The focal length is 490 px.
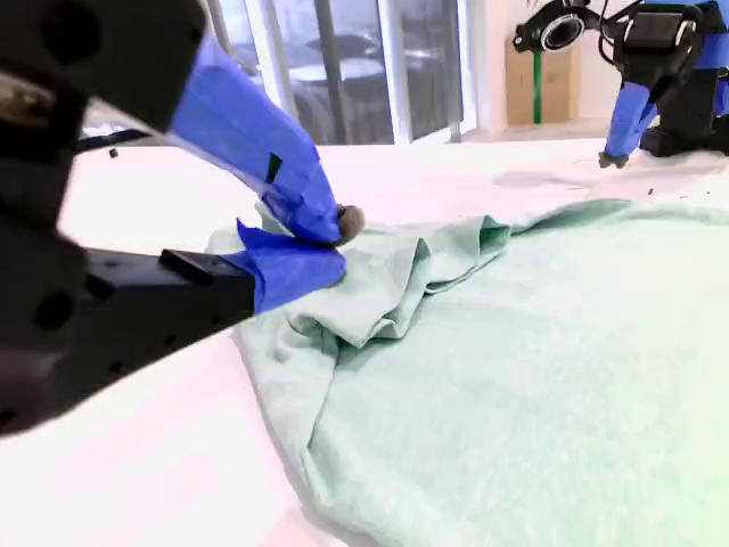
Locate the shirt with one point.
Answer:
(513, 365)

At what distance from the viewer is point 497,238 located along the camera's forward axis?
0.221 m
